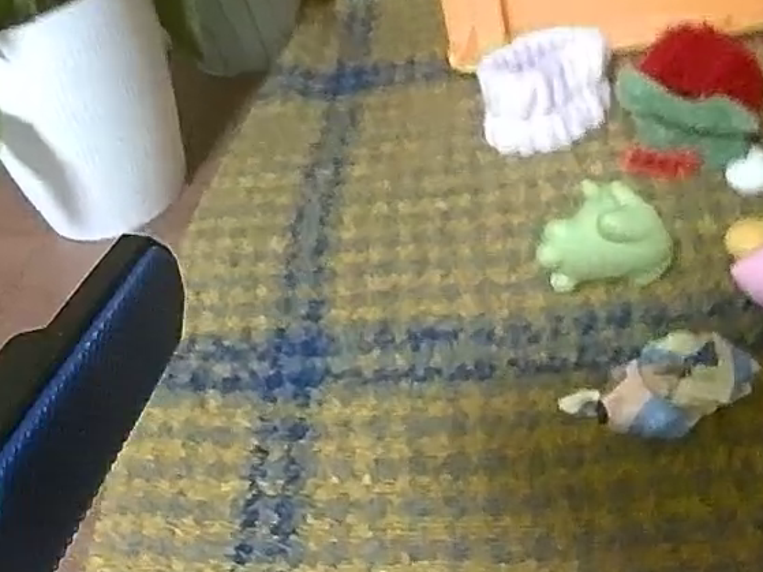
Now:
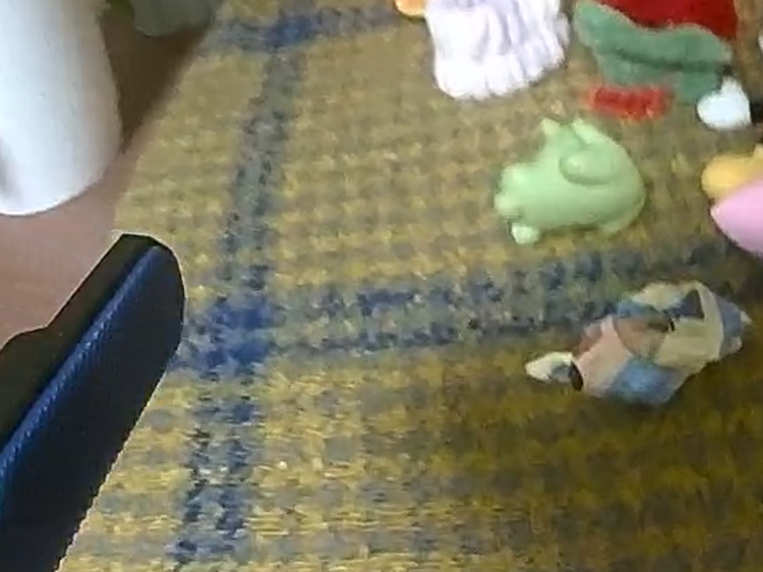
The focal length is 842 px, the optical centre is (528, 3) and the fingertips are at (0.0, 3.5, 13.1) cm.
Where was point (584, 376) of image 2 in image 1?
[609, 412]
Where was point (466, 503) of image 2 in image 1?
[497, 519]
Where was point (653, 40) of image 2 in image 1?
[687, 108]
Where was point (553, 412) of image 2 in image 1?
[580, 443]
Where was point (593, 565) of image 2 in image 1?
out of view
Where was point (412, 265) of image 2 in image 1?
[458, 306]
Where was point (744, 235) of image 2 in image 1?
[760, 292]
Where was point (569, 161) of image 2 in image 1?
[605, 220]
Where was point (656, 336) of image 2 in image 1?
[674, 380]
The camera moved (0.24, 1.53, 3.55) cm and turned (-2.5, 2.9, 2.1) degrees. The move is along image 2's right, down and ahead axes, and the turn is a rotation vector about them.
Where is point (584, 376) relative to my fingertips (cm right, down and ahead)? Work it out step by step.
Same point in image 1: (609, 412)
Lens distortion: too large to triangulate
Depth by eye ≈ 25.6 cm
Right of the camera ≈ 1.9 cm
Down from the camera ≈ 12.2 cm
Offset = (right, down, depth) - fingertips = (1.9, 12.2, 25.6) - (0.0, 3.5, 13.1) = (1.9, 8.7, 12.5) cm
Would closing now pinch that exact spot? no
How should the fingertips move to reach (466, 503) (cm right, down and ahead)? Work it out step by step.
Same point in image 1: (497, 519)
Lens distortion: too large to triangulate
Depth by eye ≈ 23.9 cm
Right of the camera ≈ -2.0 cm
Down from the camera ≈ 16.3 cm
Offset = (right, down, depth) - fingertips = (-2.0, 16.3, 23.9) - (0.0, 3.5, 13.1) = (-2.0, 12.8, 10.8) cm
Would closing now pinch that exact spot? no
